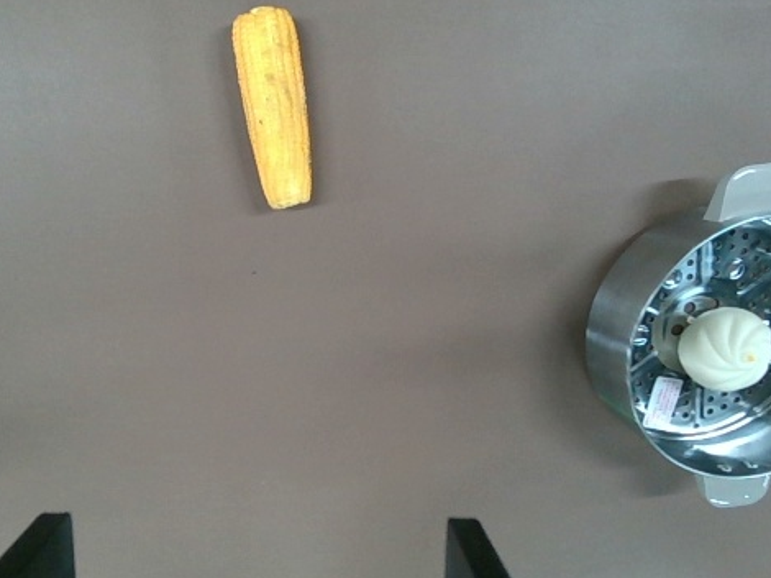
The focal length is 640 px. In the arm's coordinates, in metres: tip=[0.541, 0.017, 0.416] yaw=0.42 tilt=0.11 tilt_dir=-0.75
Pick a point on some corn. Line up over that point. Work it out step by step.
Corn: pixel (264, 40)
Where the gripper would land: (270, 266)
Gap right in the picture: about 0.000 m
Gap up in the picture: about 0.184 m
Picture right, in the arm's axes = (cos(yaw), sin(yaw)) = (cos(0.42), sin(0.42)) = (0.913, 0.408)
Picture up, in the arm's axes = (-sin(yaw), cos(yaw)) = (-0.408, 0.913)
Move = gap right * picture right + gap up * picture up = 0.000 * (0.913, 0.408) + 0.184 * (-0.408, 0.913) = (-0.075, 0.168) m
Target = tip + move = (0.541, 0.017) + (-0.075, 0.168) = (0.466, 0.185) m
Distance to move = sqrt((-0.075)^2 + 0.168^2) = 0.184 m
Lined up before the move (within 0.02 m)? 0.184 >= 0.02, so no
